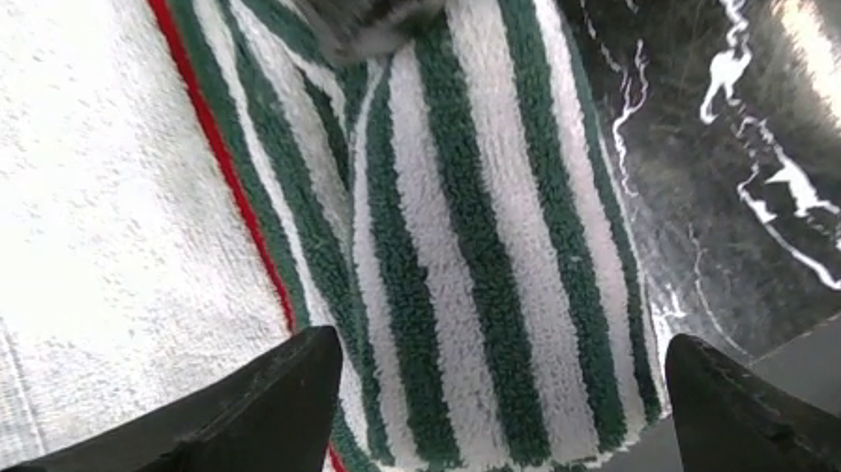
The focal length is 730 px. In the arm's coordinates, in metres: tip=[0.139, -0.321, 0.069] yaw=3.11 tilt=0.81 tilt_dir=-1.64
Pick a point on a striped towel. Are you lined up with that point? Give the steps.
Striped towel: pixel (154, 190)
Going straight down, the gripper lands at: (502, 358)
Error right in the picture ≈ -0.088 m
Error up in the picture ≈ 0.034 m
Picture right, in the arm's axes = (cos(yaw), sin(yaw)) = (cos(3.11), sin(3.11)) = (-1.000, 0.032)
Picture up, in the arm's axes = (-sin(yaw), cos(yaw)) = (-0.032, -1.000)
Move = error right * picture right + error up * picture up = -0.088 * (-1.000, 0.032) + 0.034 * (-0.032, -1.000) = (0.087, -0.037) m
New position = tip + move = (0.139, -0.321) + (0.087, -0.037) = (0.226, -0.358) m
Distance to move = sqrt(0.087^2 + (-0.037)^2) = 0.095 m
Lined up (within 0.02 m)? 0.095 >= 0.02, so no
